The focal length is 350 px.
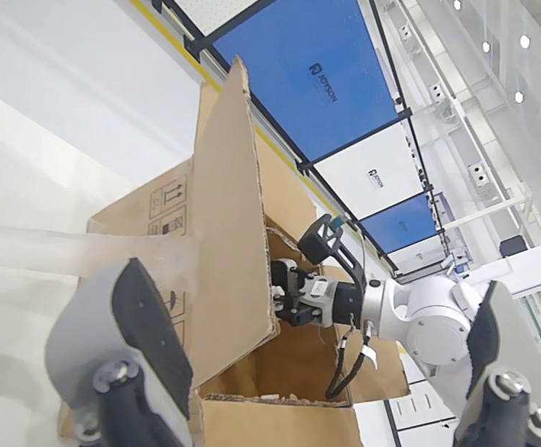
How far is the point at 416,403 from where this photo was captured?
8.945ft

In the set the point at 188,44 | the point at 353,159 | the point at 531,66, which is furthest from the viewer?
the point at 531,66

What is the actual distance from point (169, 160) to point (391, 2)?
686.5 cm

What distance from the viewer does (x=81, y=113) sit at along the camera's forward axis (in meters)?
1.352

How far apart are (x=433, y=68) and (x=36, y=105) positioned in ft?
22.422

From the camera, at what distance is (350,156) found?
3371 mm

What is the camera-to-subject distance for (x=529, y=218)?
222.59 inches

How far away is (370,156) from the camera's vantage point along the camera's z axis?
133.12 inches

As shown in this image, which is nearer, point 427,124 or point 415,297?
point 415,297

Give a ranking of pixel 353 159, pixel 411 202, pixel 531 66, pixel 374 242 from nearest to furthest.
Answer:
pixel 353 159, pixel 411 202, pixel 374 242, pixel 531 66

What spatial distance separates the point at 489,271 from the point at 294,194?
17.000 feet

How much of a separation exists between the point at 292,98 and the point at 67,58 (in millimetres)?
1705

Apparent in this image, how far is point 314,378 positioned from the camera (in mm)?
508

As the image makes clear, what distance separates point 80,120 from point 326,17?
1685 mm

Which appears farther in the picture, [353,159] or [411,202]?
[411,202]

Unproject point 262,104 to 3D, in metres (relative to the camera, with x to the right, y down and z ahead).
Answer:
(-0.056, -0.913, 2.827)

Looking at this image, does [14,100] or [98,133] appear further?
[98,133]

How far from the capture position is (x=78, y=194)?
1.436 ft

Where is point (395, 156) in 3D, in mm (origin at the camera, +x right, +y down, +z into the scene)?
(1237, -669, 3396)

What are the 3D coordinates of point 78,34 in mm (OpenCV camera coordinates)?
(-749, -736, 1514)

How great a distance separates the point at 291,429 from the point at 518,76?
778.3 cm

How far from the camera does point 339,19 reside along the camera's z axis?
230.1cm

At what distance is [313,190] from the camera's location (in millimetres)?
3612
